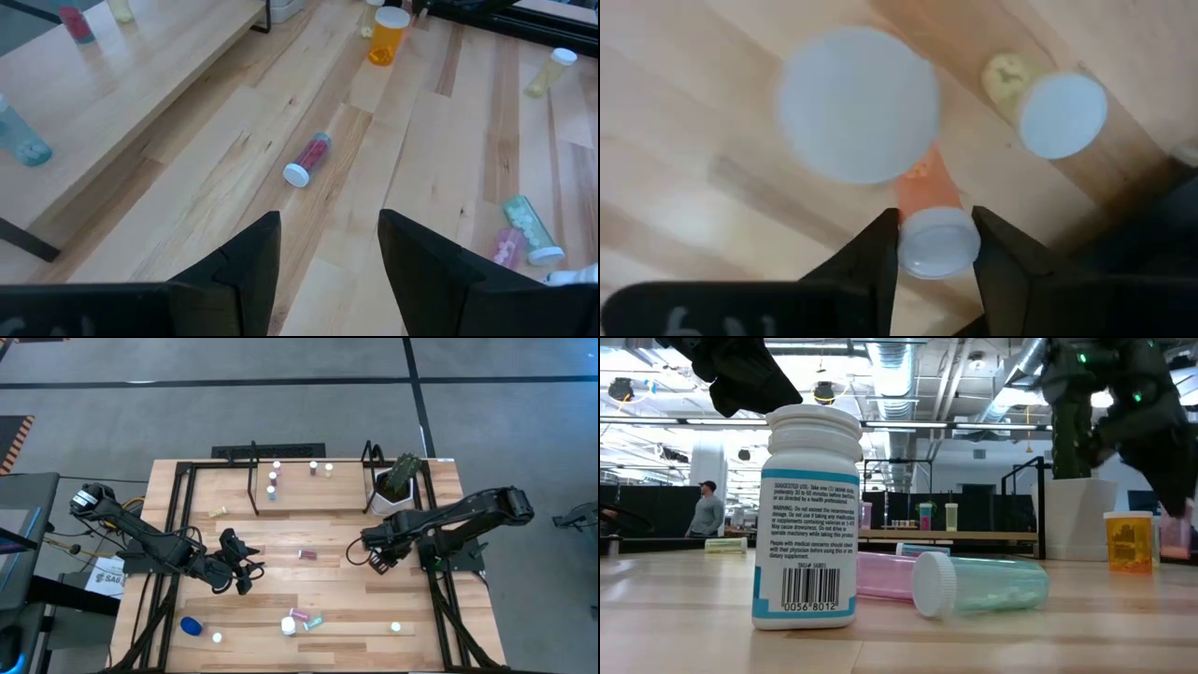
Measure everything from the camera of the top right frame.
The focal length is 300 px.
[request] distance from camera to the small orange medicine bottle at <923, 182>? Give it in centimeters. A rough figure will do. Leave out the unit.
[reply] 11
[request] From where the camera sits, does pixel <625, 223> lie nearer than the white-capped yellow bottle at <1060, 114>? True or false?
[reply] false
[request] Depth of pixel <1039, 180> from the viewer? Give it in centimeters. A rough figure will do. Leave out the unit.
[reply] 17
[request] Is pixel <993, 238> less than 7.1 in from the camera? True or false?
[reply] true
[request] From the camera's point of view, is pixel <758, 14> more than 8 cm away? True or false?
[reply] true
